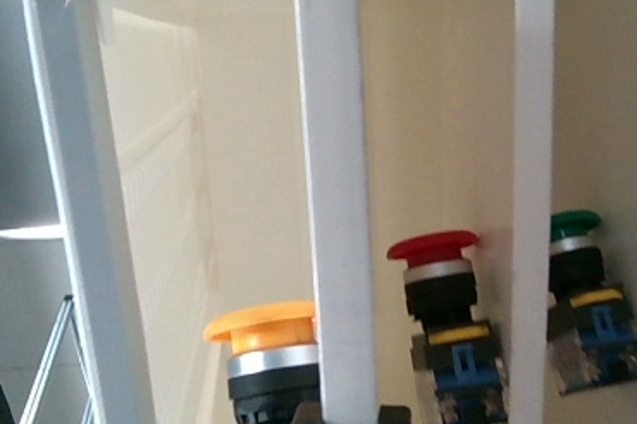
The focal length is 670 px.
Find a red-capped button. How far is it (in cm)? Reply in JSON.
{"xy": [436, 247], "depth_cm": 26.6}
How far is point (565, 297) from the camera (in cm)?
29.2
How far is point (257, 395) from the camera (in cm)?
23.1
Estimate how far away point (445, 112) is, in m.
0.267
